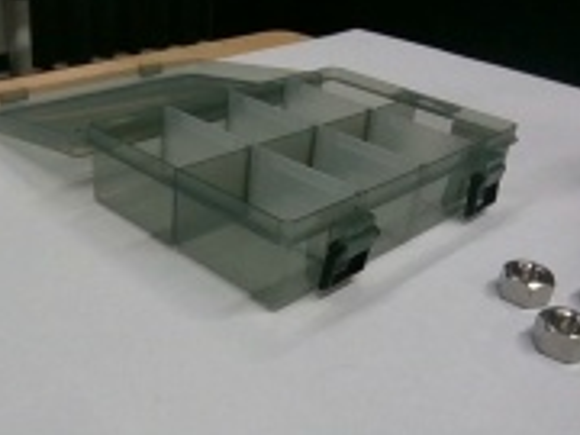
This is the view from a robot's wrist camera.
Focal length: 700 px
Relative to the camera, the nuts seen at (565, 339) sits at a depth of 11.0 in.
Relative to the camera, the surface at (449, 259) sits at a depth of 13.5 in.
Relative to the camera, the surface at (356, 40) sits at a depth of 27.8 in.
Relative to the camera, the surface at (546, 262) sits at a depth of 13.9 in.
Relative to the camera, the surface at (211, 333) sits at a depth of 10.6 in.
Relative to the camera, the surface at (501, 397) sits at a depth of 10.2 in.
